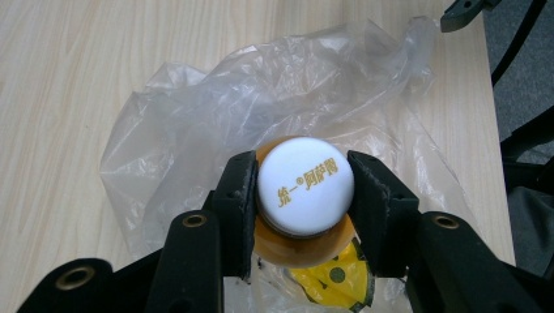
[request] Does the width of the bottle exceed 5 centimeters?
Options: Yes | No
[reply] No
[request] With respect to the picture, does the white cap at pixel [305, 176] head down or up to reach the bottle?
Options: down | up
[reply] down
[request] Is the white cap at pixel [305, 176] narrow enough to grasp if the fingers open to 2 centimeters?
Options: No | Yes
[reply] No
